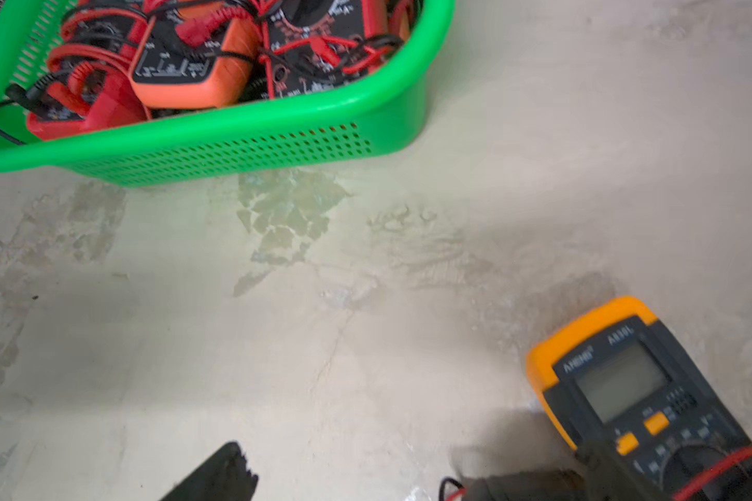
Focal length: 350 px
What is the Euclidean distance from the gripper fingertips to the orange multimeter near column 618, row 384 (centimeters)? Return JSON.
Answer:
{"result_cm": 12}
